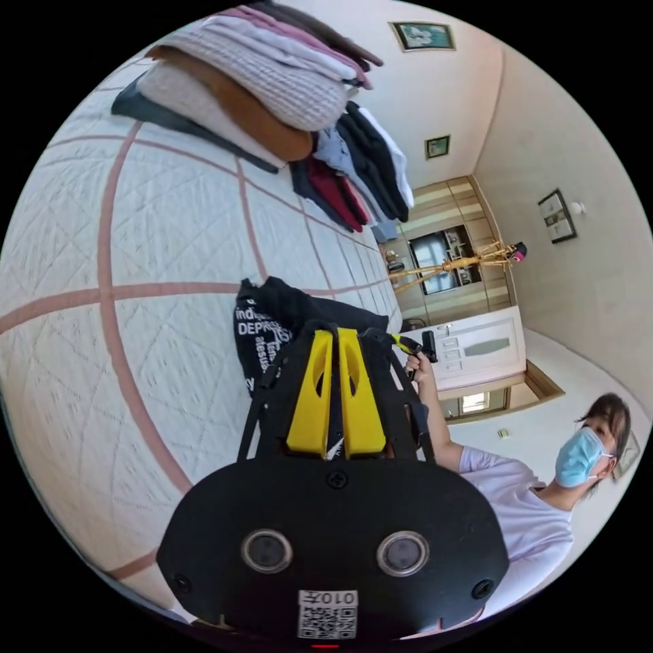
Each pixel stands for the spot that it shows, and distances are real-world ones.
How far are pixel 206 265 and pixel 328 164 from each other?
0.34 metres

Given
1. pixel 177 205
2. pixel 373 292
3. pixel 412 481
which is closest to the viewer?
pixel 412 481

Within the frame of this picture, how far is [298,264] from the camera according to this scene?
1.010 feet

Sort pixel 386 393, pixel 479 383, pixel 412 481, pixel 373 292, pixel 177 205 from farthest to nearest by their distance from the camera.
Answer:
pixel 479 383 → pixel 373 292 → pixel 177 205 → pixel 386 393 → pixel 412 481

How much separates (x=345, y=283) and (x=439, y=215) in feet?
13.41

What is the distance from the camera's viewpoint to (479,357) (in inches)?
79.24

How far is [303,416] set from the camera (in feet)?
0.23

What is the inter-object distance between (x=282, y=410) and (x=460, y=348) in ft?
8.79

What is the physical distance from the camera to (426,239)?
11.217 ft

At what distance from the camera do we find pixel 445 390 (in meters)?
2.29

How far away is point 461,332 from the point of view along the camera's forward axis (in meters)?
2.09

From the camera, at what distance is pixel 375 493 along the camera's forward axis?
1.66 inches

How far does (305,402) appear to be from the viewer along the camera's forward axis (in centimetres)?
7.6

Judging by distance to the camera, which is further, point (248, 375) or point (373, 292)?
point (373, 292)

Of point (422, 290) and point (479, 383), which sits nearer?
point (479, 383)

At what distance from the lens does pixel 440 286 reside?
3563 mm

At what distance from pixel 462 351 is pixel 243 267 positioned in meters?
2.66

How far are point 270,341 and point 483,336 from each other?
269.2 centimetres

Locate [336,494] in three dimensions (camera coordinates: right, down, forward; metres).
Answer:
(0.002, 0.045, 0.043)

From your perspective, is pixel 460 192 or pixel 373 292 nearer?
pixel 373 292

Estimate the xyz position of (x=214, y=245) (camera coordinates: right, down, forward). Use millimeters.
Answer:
(-124, -95, 173)

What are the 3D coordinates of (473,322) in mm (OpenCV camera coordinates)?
(1832, -148, 2001)

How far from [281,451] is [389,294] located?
1093mm
